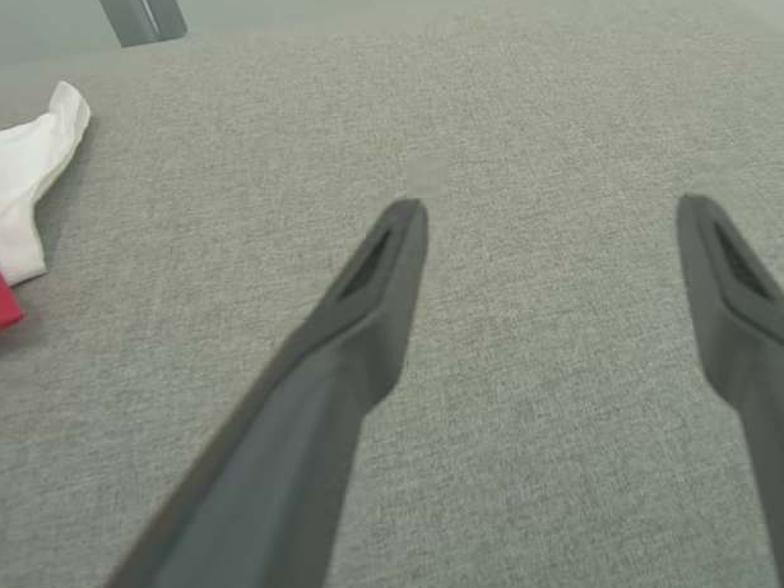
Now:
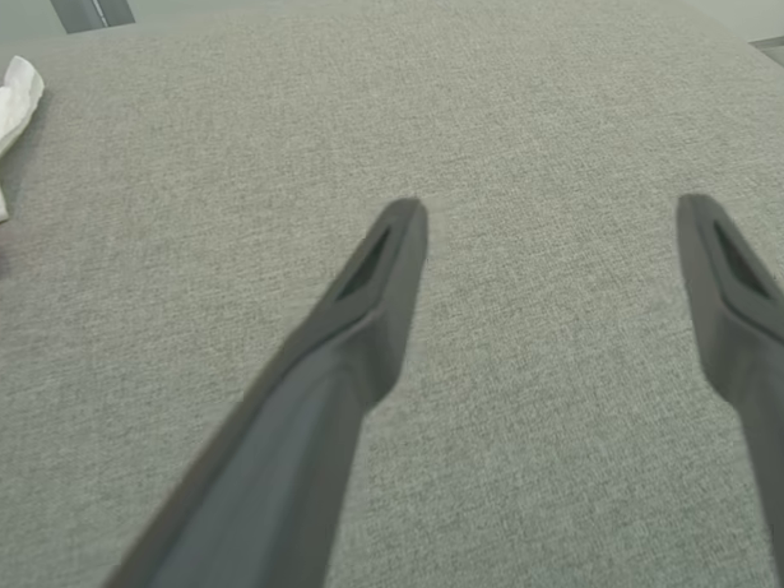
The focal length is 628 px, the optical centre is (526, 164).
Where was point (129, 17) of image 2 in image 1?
[181, 24]
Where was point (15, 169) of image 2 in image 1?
[57, 211]
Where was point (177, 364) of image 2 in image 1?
hidden
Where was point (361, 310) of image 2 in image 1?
on the gripper
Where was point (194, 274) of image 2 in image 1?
[247, 350]
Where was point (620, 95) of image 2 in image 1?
[713, 137]
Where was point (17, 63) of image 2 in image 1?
[62, 88]
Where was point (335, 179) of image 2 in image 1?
hidden
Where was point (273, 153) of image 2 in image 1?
[332, 201]
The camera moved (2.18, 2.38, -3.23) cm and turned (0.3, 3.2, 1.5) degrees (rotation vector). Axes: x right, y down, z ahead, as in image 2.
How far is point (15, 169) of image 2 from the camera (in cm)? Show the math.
Match in image 1: (57, 211)
Lens distortion: too large to triangulate
Depth ≈ 28.1 cm
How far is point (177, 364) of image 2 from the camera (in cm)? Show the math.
Match in image 1: hidden, so can't triangulate
Depth ≈ 20.5 cm
